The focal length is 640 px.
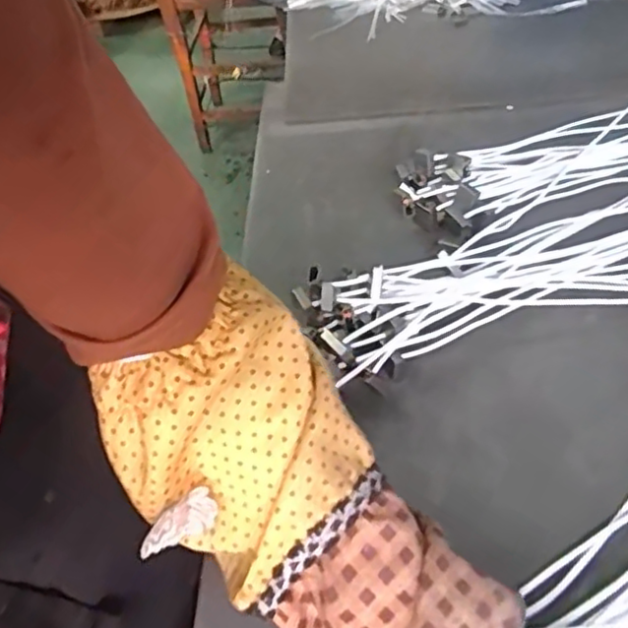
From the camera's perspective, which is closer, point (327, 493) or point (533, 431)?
point (327, 493)

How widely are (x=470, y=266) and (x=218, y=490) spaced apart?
45.9cm

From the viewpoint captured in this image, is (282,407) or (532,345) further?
(532,345)

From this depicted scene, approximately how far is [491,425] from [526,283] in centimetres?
16.8

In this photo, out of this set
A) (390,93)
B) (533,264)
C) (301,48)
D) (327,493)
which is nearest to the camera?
(327,493)

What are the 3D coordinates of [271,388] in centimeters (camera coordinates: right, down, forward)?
(-2.0, 3.2, 31.0)

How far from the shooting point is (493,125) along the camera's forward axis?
91.2cm

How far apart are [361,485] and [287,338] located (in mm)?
74

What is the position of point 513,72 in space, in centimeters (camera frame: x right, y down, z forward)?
(33.6, -40.7, 103.8)

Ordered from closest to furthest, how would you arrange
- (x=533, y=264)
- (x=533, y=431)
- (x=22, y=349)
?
1. (x=22, y=349)
2. (x=533, y=431)
3. (x=533, y=264)

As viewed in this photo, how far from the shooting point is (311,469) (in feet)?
0.987

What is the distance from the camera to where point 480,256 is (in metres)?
0.707

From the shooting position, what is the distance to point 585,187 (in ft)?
2.660

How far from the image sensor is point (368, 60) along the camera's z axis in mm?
1103

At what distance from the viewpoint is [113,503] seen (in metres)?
0.437

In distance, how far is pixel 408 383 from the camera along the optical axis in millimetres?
641

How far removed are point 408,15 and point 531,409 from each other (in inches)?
35.54

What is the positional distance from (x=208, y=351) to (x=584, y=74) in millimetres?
948

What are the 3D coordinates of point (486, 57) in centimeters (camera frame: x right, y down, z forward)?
(30.6, -45.2, 108.3)

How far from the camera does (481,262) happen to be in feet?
2.312

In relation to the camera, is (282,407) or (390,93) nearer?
(282,407)

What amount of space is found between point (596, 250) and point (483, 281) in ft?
0.476

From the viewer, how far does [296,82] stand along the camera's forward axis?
105.4cm
